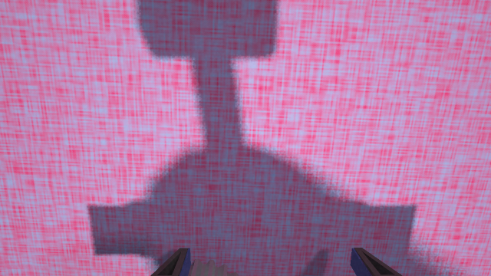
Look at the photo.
### Is the tool tip left of pixel (63, 238)?
no

### Identify whether pixel (444, 129) is left or right of the gripper in the image.
To bring the tool in line with pixel (444, 129), nudge it right.

### Distance and direction, both horizontal and vertical, from the gripper's aim to pixel (220, 52)?
The end effector points straight at pixel (220, 52) after shifting 0.02m to the left and 0.09m up.

### Figure out if the end effector must move up or down in its own image frame to point at pixel (444, 129).
In the wrist camera frame, the gripper points at pixel (444, 129) by going up.

